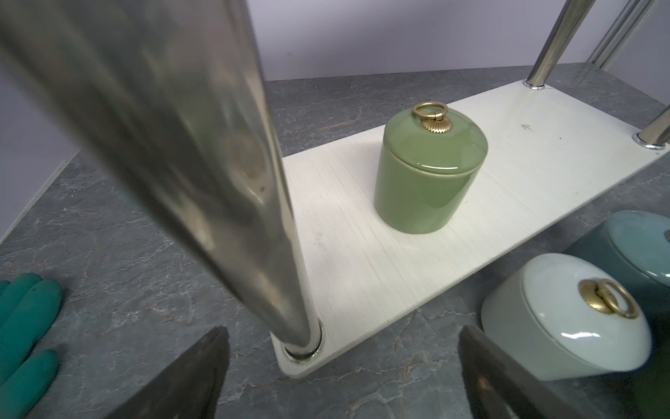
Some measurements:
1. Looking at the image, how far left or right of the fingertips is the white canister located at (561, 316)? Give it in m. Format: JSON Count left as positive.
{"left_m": -0.144}
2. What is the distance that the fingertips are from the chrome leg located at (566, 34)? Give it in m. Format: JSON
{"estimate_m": 0.439}
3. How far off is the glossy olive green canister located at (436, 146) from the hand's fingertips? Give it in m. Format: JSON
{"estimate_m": 0.128}
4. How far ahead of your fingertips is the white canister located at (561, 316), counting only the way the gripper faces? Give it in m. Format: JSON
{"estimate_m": 0.042}
